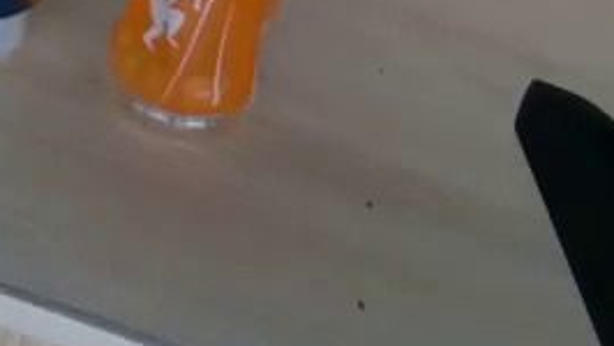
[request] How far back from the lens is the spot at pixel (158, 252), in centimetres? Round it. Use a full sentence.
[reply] The spot at pixel (158, 252) appears at a camera distance of 28cm.
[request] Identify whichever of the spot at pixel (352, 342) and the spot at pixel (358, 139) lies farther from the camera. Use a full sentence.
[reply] Of the spot at pixel (352, 342) and the spot at pixel (358, 139), the camera is farther from the spot at pixel (358, 139).
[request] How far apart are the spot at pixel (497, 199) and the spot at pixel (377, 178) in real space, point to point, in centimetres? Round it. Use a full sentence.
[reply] In the real scene, the spot at pixel (497, 199) and the spot at pixel (377, 178) are separated by 6cm, point to point.
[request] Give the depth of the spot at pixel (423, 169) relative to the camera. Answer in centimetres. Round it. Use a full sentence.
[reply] In this image, the depth of the spot at pixel (423, 169) is roughly 36cm.
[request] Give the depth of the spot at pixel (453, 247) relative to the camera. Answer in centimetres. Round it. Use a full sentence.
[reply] From where the picture was taken, the spot at pixel (453, 247) is about 33cm away.
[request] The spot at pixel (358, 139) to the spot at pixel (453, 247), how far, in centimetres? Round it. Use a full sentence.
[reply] The actual distance between the spot at pixel (358, 139) and the spot at pixel (453, 247) is close to 7cm.
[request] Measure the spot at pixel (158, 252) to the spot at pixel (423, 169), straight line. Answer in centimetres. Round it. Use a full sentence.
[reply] From the spot at pixel (158, 252) to the spot at pixel (423, 169) it is 14cm.
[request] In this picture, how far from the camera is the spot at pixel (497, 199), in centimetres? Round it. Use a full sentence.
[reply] The camera depth at the spot at pixel (497, 199) is 36cm.
